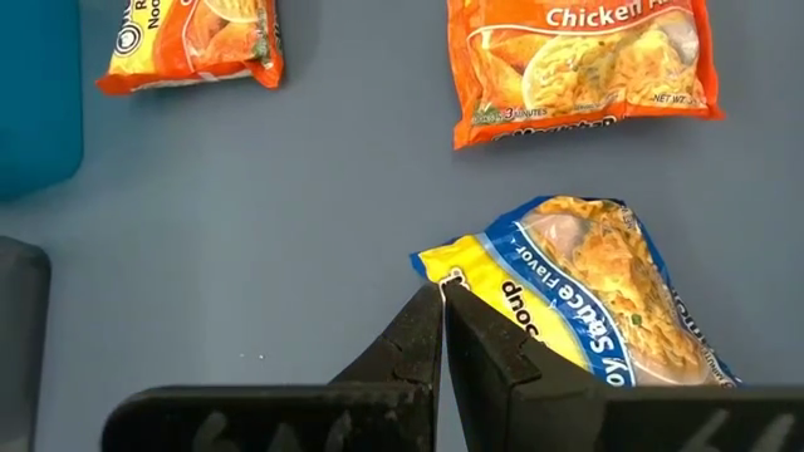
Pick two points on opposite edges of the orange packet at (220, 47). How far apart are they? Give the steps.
Actual span: about 10.7 cm
Edges: (116, 47), (280, 47)
Span in pixels = 280 - 116 = 164 px
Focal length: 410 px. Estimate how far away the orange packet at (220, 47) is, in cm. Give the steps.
Depth = focal length * actual span / span in pixels = 410 * 10.7 / 164 = 26.8 cm
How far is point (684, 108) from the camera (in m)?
0.200
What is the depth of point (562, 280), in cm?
18.9
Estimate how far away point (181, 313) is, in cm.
24.6
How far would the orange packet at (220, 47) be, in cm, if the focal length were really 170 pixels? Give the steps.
Depth = focal length * actual span / span in pixels = 170 * 10.7 / 164 = 11.1 cm
